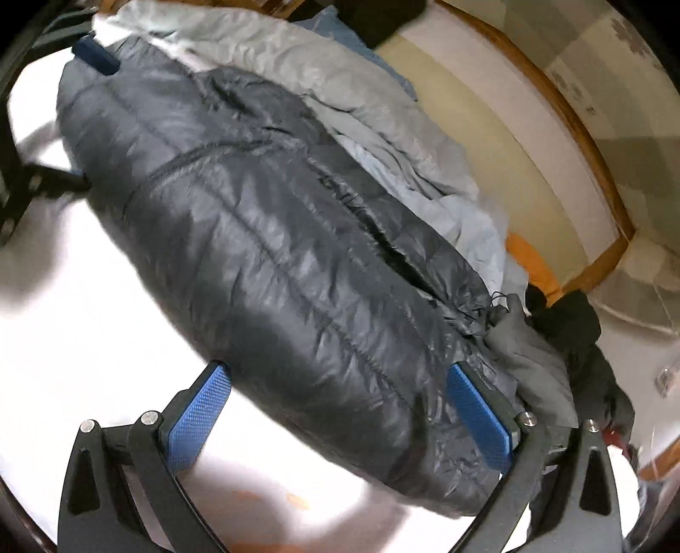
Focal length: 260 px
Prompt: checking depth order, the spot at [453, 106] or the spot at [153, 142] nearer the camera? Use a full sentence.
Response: For the spot at [453, 106] versus the spot at [153, 142], closer to the camera is the spot at [153, 142].

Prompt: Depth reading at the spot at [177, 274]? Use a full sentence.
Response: In this image, the depth of the spot at [177, 274] is roughly 92 millimeters.

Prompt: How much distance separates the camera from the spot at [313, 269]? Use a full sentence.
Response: The spot at [313, 269] appears at a camera distance of 111 millimeters.

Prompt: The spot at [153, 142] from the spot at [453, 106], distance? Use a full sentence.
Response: The actual distance between the spot at [153, 142] and the spot at [453, 106] is close to 1141 millimeters.

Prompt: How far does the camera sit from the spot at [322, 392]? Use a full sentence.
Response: The camera is separated from the spot at [322, 392] by 99 millimeters.

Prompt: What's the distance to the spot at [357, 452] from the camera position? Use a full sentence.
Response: Along the camera's viewing axis, the spot at [357, 452] is 109 millimeters out.

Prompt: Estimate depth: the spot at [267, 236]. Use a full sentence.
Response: From the lens, the spot at [267, 236] is about 103 millimeters away.

